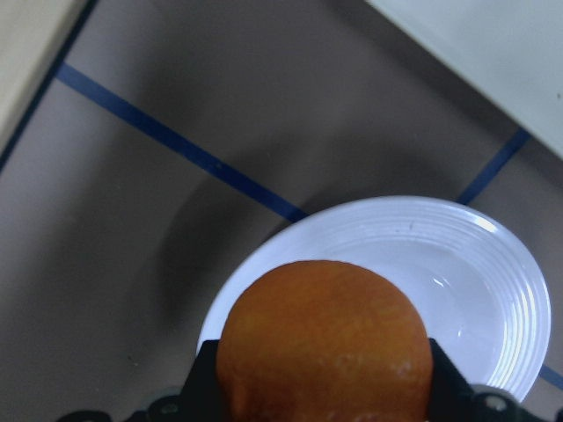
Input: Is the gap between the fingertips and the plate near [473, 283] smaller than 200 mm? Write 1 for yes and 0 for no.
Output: 1
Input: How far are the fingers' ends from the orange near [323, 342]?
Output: 4.2 cm
